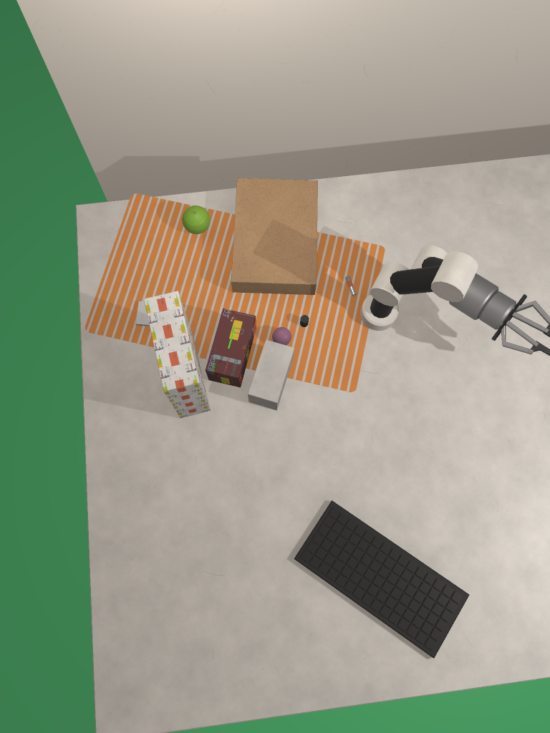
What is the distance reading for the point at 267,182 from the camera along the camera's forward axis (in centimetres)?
136.8

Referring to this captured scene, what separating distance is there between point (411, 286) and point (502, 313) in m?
0.167

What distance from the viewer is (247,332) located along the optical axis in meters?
1.245

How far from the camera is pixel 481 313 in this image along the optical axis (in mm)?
1135

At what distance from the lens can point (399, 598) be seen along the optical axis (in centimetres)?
115.2

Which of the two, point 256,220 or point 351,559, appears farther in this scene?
point 256,220

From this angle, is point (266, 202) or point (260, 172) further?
point (260, 172)

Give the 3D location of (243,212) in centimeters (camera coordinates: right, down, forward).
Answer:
(-6.6, -32.8, 134.5)

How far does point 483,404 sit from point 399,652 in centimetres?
50.1

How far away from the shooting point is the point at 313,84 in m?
1.496

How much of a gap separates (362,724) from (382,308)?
1.308m

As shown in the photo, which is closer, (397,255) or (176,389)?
(176,389)

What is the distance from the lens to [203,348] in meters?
1.310

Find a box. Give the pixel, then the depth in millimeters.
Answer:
[271,374], 1227 millimeters

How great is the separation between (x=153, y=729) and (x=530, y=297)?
3.663 feet

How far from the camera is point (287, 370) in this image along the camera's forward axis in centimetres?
123.4

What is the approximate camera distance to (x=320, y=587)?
117.1 centimetres

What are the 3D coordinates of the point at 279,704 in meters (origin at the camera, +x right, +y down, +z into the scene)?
(0.008, 0.596, 1.112)
